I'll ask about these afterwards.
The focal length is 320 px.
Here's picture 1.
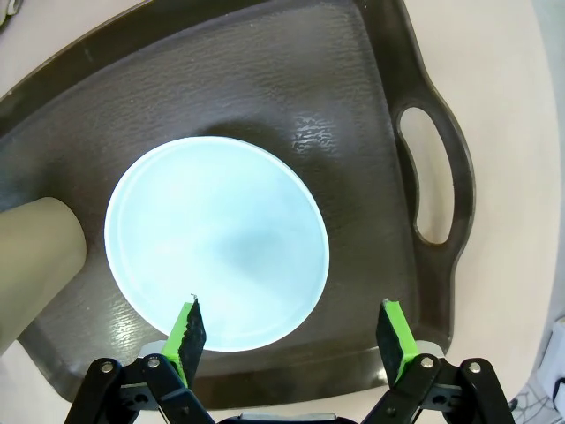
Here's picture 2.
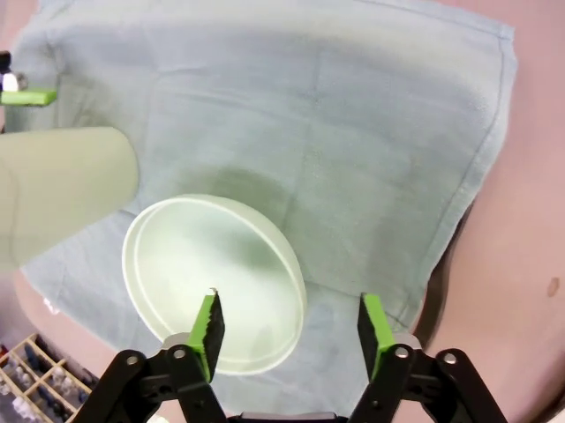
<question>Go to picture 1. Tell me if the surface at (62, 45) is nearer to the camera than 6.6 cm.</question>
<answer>nope</answer>
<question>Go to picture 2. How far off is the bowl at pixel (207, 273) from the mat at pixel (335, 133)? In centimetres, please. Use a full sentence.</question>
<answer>The vector from the mat at pixel (335, 133) to the bowl at pixel (207, 273) has a length of 12.0 cm.</answer>
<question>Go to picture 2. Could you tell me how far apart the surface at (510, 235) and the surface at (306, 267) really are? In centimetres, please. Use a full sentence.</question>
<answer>From the surface at (510, 235) to the surface at (306, 267) it is 13.1 cm.</answer>
